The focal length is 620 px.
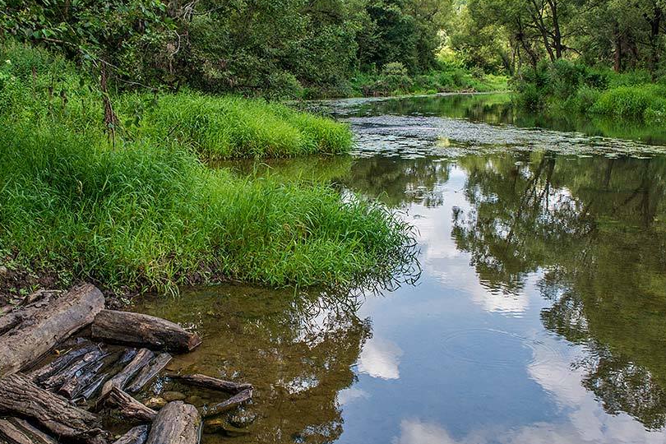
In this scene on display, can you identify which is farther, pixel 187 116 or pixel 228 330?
pixel 187 116

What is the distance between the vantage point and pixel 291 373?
15.8 ft

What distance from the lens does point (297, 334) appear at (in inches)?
220

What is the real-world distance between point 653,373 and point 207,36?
14.6 m

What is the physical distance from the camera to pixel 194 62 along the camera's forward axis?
17200 mm

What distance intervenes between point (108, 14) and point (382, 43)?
4334cm

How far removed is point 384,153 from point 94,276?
11.8 m

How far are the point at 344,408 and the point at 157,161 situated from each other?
15.8 feet

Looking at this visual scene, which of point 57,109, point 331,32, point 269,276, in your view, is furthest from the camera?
point 331,32

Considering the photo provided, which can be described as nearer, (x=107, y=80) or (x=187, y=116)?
(x=107, y=80)

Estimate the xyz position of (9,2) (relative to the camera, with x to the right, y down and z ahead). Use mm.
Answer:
(-2885, -1952, 5496)

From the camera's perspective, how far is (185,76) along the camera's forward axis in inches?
698

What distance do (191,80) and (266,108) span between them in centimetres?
247

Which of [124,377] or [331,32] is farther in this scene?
[331,32]

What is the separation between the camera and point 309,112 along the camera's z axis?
21839 millimetres

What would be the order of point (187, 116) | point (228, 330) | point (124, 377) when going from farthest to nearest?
1. point (187, 116)
2. point (228, 330)
3. point (124, 377)

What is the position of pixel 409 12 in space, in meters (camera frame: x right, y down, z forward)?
(6.89, -19.03, 57.13)

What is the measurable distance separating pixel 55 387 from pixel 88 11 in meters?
3.81

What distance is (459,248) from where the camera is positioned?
8.70m

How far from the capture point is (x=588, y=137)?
66.3 feet

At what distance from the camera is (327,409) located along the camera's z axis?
173 inches

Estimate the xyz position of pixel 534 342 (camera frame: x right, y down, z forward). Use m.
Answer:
(1.83, 1.10, 5.69)

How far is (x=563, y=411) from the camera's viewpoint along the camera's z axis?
456 cm
